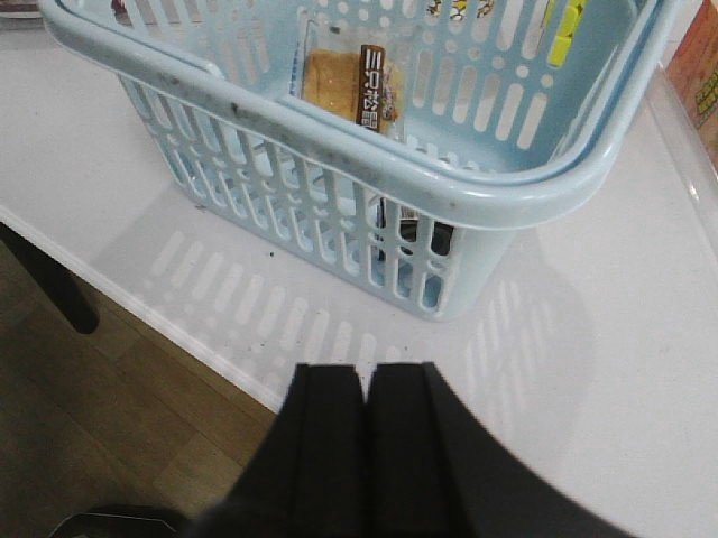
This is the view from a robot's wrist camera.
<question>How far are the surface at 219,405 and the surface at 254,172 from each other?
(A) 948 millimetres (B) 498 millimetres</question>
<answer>(A)</answer>
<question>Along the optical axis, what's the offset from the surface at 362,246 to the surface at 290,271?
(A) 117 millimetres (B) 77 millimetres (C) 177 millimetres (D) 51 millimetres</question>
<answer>(B)</answer>
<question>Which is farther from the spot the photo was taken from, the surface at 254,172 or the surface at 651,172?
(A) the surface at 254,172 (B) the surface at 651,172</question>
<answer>(B)</answer>
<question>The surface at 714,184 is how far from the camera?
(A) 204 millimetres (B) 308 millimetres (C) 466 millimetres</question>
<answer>(C)</answer>
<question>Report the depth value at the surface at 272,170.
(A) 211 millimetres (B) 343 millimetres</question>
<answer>(B)</answer>
